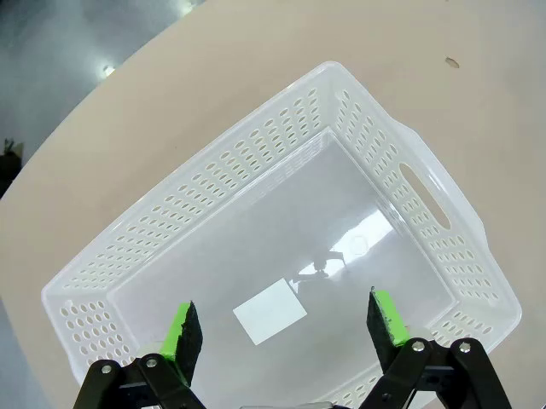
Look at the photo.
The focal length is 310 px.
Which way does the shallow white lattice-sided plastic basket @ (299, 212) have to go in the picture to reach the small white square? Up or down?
down
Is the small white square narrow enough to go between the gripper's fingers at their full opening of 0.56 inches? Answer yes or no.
no
